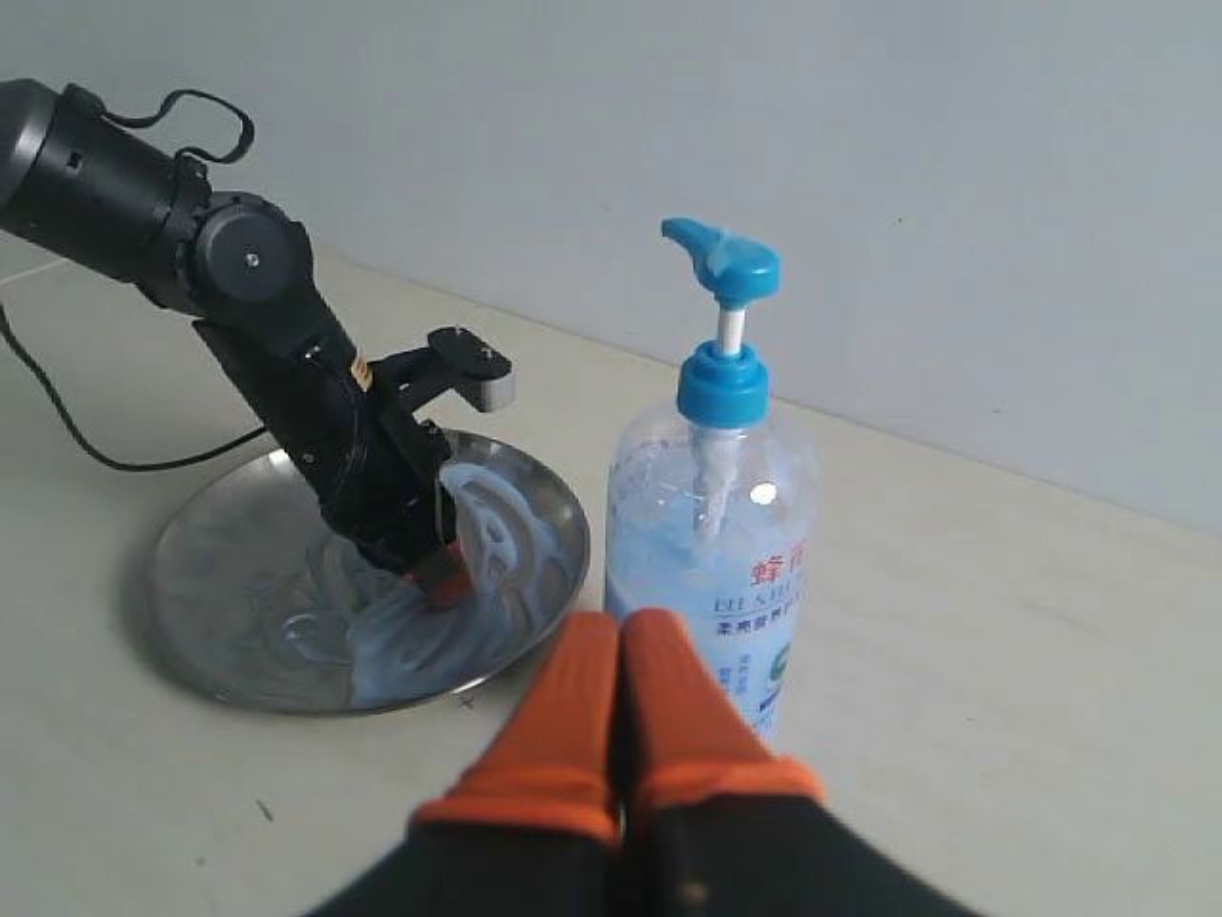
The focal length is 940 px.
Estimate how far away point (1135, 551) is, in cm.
62.3
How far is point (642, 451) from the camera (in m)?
0.394
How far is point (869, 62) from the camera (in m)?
0.616
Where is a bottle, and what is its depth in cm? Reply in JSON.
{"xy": [711, 488], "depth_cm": 37.3}
